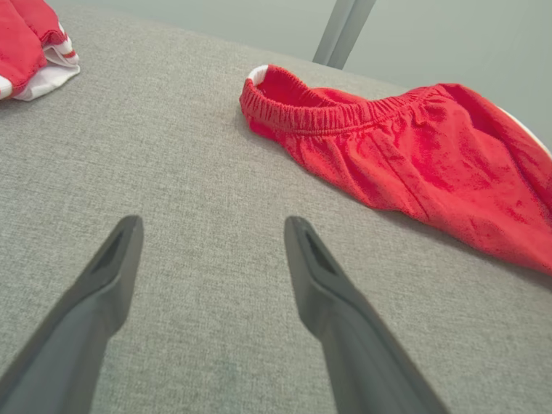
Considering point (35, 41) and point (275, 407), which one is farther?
point (35, 41)

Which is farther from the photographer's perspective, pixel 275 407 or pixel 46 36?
pixel 46 36

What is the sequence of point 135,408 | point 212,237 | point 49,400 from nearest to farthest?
1. point 49,400
2. point 135,408
3. point 212,237

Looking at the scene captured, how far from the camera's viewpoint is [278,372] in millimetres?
151

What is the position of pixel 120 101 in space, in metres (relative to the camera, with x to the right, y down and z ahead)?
(-0.107, -0.074, 0.231)

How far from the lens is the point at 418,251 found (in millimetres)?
224

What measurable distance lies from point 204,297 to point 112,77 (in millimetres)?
190

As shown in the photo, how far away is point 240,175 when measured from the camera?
0.217m

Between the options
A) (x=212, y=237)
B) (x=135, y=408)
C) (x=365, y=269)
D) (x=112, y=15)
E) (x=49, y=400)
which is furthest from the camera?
(x=112, y=15)

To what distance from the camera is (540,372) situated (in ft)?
0.651

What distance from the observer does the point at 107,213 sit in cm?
16.7

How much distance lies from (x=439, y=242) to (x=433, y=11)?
0.630m

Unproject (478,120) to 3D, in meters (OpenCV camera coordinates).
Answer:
(0.141, -0.061, 0.282)

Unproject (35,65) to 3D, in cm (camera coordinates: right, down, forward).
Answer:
(-14.6, -8.9, 19.3)

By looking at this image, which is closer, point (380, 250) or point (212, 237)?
point (212, 237)

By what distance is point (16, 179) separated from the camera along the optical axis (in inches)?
6.32

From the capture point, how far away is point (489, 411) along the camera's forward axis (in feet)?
0.576

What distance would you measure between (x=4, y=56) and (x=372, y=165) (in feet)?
0.771

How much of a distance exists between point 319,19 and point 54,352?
74.2 centimetres

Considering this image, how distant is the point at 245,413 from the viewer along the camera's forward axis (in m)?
0.137

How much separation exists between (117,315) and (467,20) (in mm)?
832

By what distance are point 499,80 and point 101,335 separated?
918mm

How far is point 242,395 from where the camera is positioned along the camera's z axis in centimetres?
14.0
